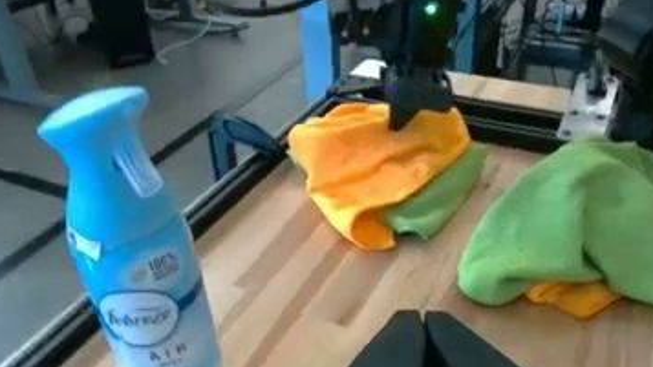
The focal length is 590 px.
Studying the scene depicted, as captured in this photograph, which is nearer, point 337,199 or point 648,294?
point 648,294

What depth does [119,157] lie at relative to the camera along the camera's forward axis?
0.889 ft

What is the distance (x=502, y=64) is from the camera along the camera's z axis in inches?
100.17

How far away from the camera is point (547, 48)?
249.1cm

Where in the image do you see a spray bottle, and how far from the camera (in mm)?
(147, 278), 298 mm

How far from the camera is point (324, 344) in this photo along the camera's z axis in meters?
0.453

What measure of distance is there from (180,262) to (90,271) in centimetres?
4.2

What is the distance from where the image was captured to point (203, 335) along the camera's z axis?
345 mm

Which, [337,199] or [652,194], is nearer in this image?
[652,194]

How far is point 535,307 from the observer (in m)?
0.465

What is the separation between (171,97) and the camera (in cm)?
300.3

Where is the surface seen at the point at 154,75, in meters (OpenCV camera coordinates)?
(-0.897, -0.562, 3.268)

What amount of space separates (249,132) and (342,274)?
0.753ft

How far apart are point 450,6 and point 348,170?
18.3 cm

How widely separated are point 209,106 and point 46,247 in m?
1.099

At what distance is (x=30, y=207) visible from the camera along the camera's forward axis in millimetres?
2265

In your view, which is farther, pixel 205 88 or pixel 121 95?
pixel 205 88

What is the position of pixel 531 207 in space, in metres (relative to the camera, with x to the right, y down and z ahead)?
(0.177, 0.020, 0.498)
